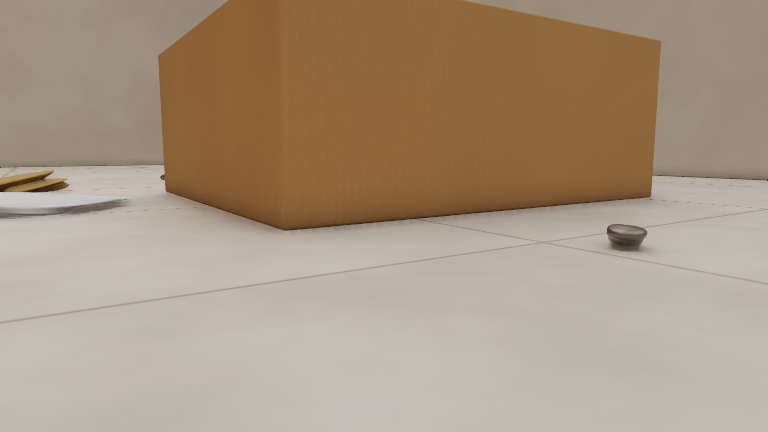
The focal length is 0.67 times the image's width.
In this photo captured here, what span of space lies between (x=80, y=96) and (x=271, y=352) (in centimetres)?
304.0

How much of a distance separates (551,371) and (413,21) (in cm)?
51.5

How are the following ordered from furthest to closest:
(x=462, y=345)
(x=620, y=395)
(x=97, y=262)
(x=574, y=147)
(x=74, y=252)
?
(x=574, y=147)
(x=74, y=252)
(x=97, y=262)
(x=462, y=345)
(x=620, y=395)

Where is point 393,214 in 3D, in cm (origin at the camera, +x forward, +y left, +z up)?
(64.2, -1.2, 0.2)

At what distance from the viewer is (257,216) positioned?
63.0 cm

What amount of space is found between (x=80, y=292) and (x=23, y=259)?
0.143 m

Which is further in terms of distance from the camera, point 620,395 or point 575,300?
point 575,300

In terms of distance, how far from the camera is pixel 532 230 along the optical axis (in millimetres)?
570

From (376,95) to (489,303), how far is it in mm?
371

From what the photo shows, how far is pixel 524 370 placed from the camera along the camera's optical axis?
0.688 feet

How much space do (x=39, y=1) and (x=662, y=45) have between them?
9.300 ft

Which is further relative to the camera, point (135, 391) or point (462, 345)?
point (462, 345)

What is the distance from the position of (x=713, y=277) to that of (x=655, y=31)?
1.608 metres

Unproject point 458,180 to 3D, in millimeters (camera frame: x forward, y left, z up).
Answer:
(694, -99, 47)

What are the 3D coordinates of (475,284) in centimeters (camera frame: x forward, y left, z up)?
(34.3, -6.0, -4.5)

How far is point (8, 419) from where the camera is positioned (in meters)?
0.172

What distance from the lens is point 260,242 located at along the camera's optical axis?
499mm

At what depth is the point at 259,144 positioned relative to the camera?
1.991 ft

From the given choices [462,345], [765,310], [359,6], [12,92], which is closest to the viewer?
[462,345]

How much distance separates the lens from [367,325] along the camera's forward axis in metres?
0.264

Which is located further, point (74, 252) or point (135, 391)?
point (74, 252)

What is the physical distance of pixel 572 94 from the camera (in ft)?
2.635

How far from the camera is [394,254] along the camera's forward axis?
44.1 centimetres
